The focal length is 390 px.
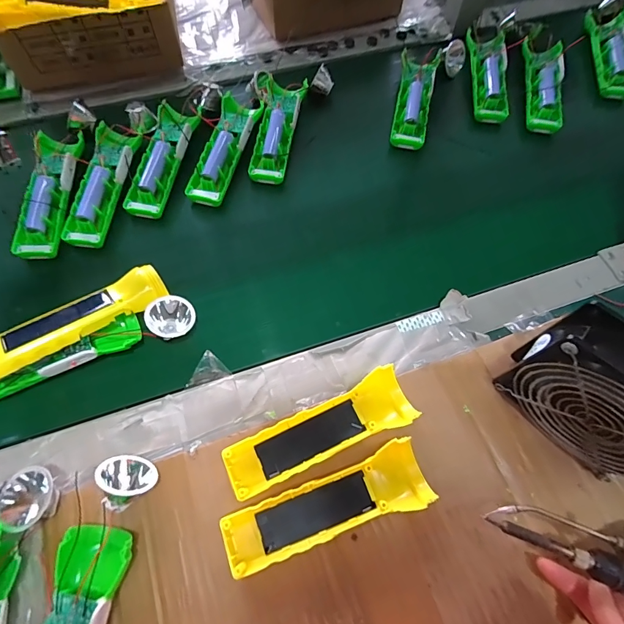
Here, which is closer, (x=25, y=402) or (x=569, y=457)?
(x=569, y=457)

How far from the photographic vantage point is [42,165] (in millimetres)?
437

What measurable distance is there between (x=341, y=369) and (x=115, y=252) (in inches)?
11.20

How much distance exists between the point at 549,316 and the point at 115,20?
602 millimetres

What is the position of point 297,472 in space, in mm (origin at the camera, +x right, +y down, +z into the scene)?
(-12, 129, 316)

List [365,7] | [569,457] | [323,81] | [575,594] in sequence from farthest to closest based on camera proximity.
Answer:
1. [365,7]
2. [323,81]
3. [569,457]
4. [575,594]

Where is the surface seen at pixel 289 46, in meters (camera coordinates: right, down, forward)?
(-0.033, -0.388, 0.575)

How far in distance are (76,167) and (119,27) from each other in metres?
0.188

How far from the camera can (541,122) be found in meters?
0.523

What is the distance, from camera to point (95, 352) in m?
0.357

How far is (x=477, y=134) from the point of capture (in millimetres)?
538

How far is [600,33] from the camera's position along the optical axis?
613mm

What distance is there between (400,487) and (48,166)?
1.607 ft

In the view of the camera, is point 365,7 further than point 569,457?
Yes

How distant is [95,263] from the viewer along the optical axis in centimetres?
43.5

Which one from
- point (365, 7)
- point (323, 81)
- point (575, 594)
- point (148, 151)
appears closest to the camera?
point (575, 594)

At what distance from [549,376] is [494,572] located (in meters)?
0.157

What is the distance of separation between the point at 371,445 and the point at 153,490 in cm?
18.2

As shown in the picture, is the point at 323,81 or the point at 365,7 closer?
the point at 323,81

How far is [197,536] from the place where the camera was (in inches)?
12.09

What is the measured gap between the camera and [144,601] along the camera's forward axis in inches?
11.42

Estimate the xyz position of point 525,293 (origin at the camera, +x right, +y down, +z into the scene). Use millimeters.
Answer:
(225, -20, 415)

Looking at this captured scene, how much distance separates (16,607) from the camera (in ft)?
0.952
